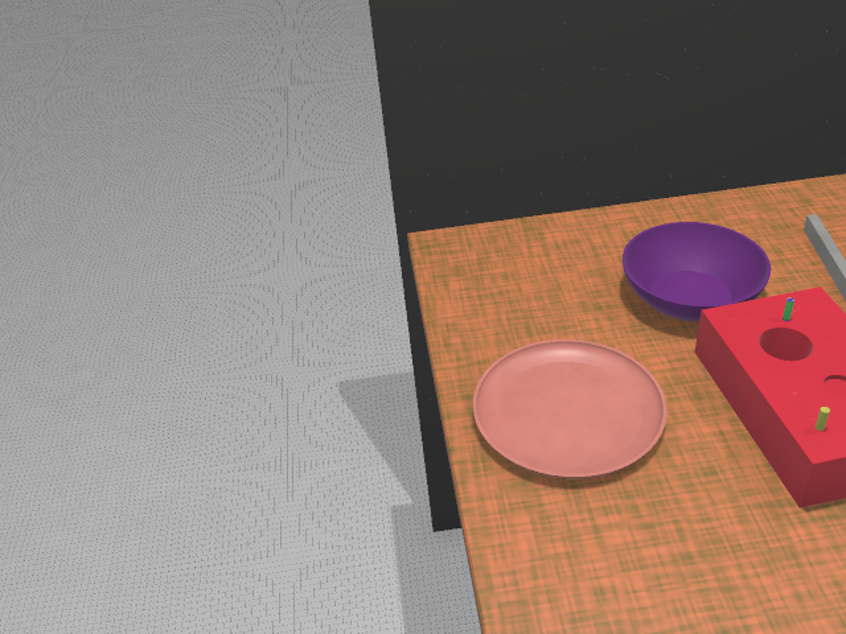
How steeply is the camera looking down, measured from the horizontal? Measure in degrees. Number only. 40
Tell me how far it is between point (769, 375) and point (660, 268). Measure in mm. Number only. 251
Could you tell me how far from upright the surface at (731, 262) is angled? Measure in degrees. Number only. 39
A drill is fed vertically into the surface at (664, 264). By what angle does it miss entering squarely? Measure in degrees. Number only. 44
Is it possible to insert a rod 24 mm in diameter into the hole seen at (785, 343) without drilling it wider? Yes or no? yes
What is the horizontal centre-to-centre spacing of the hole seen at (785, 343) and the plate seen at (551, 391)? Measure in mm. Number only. 212
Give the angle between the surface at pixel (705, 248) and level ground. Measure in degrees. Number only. 53
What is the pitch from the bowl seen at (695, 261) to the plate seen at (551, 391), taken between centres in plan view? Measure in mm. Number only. 239
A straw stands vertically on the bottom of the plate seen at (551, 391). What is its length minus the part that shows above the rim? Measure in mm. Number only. 12
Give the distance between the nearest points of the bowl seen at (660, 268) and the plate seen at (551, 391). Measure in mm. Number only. 71
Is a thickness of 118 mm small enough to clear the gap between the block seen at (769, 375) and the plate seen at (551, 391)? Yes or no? no
